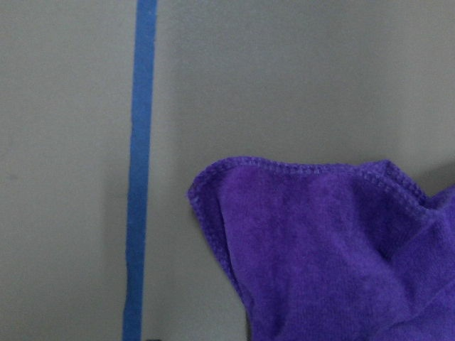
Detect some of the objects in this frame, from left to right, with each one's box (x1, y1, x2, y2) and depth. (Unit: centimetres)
1. blue tape strip: [122, 0, 157, 341], 16.6 cm
2. purple cloth: [188, 156, 455, 341], 15.2 cm

